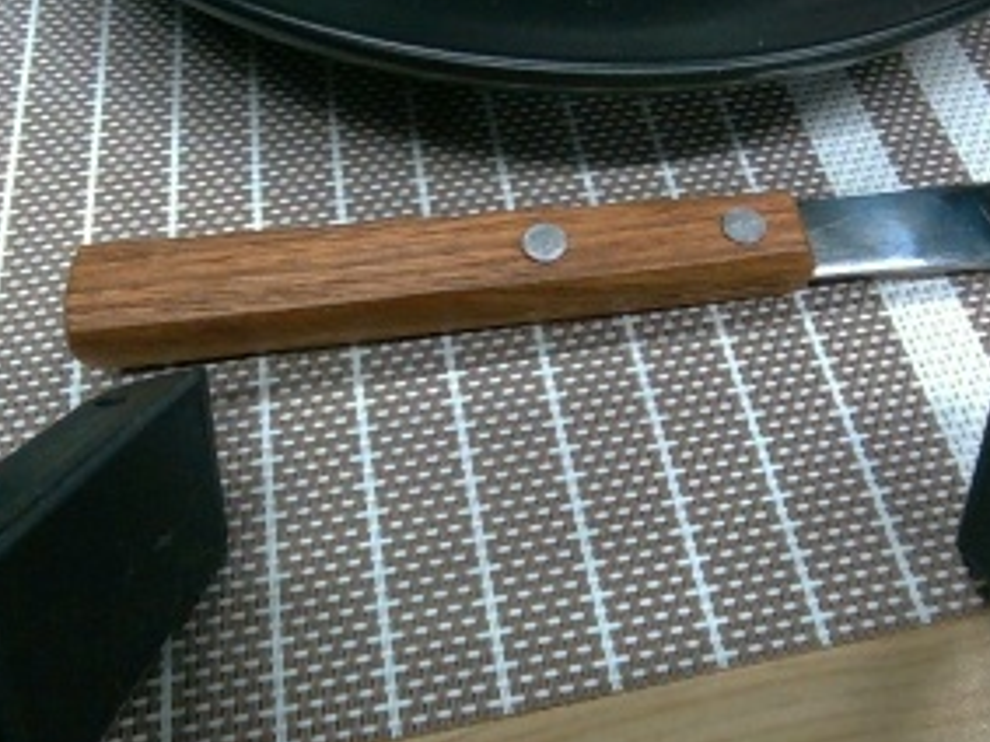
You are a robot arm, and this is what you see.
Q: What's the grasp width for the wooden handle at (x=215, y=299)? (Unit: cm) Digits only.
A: 1.5
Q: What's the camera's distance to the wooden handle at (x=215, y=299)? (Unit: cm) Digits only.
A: 9.7
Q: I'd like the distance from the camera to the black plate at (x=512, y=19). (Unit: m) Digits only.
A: 0.112
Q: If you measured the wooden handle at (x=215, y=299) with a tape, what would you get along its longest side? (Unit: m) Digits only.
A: 0.097
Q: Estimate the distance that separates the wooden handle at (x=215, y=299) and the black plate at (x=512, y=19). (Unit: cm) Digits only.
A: 5.9
